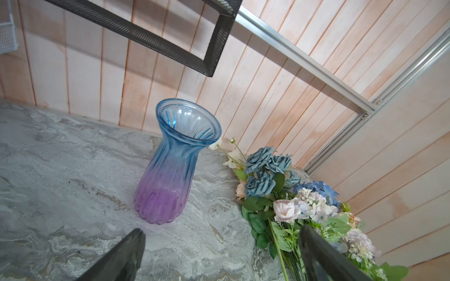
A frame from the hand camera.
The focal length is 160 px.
(1) If the arm must stay on the far side of the vase near (191,130) from the peach rose stem near (279,252), which side of the vase near (191,130) should it be on, left or right?
Solution: left
(2) If y increases upward from the bottom of the image, is the y of the vase near (191,130) minus the y of the peach rose stem near (279,252) negative or positive?
Solution: positive
(3) Putting the peach rose stem near (279,252) and the vase near (191,130) in a lunchbox without changing their sideways order in the image, on which side does the vase near (191,130) end up: left or right?
Solution: left
